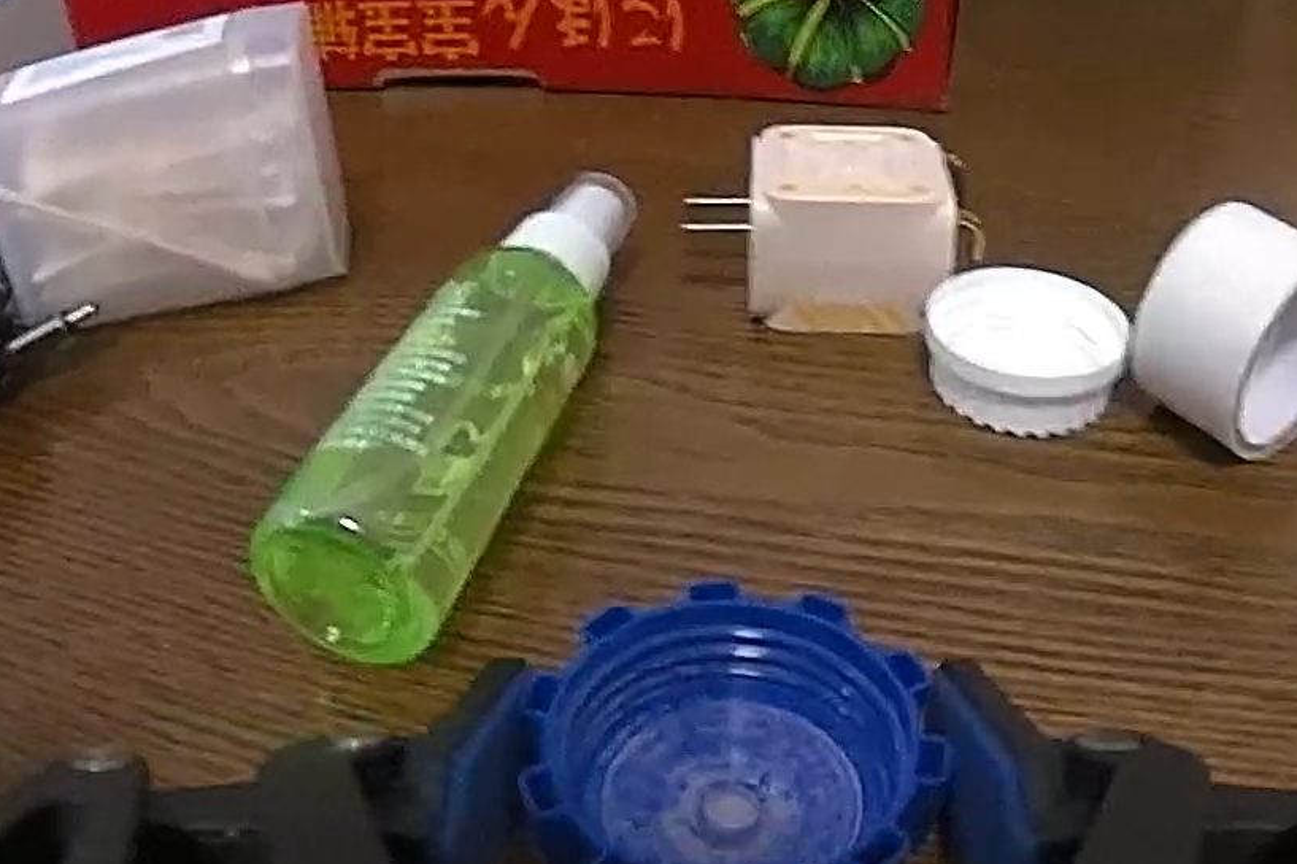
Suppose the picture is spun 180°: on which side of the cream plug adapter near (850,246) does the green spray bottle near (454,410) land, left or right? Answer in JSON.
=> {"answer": "right"}
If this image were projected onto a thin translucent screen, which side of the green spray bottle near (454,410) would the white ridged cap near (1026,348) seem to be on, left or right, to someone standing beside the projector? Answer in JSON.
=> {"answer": "right"}
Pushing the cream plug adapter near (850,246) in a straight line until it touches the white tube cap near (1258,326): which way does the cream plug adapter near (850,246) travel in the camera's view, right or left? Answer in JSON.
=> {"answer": "right"}
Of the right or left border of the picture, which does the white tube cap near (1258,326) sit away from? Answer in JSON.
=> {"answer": "left"}
